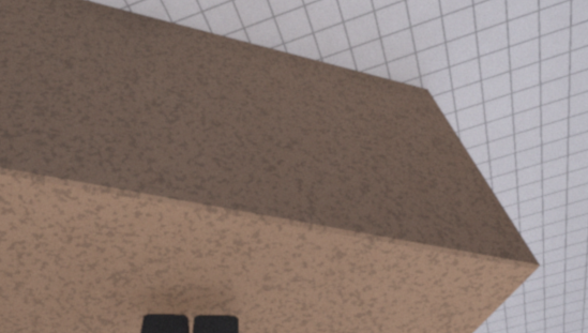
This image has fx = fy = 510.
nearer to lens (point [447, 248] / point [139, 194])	point [139, 194]
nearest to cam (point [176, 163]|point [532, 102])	point [176, 163]
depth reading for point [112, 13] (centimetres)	14
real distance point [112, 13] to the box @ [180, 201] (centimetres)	8
